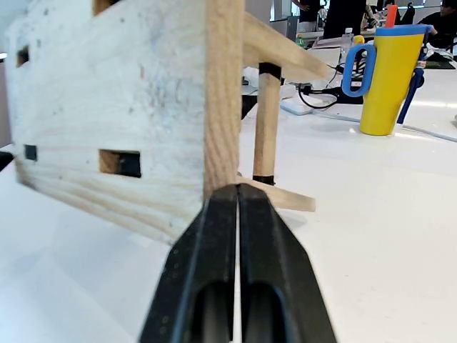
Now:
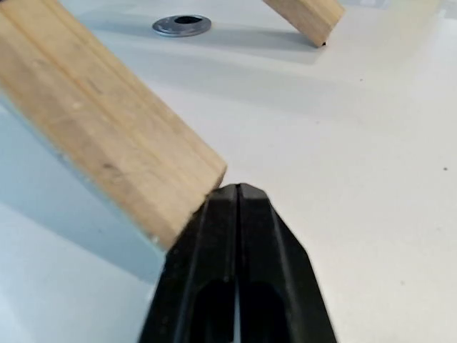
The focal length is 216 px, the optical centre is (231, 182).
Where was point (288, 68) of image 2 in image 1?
[281, 209]
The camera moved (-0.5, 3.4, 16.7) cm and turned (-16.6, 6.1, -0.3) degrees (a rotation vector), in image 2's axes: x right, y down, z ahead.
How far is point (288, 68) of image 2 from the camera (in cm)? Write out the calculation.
Same point in image 1: (281, 209)
Lens distortion: small
With the camera's turn undone = (281, 209) rotated by (16.6, -6.1, 0.3) degrees = (257, 146)
Disparity in y = 146 - 68 = 78 px
Pixels from centre = 146 - 182 = -36 px
Depth = (focal length * move down - pixels from centre * move ahead) / disparity = (216 * 3.4 - (-36) * 16.7) / 78 = (734.4 - (-601.2)) / 78 = 1335.6 / 78 = 17.1 cm
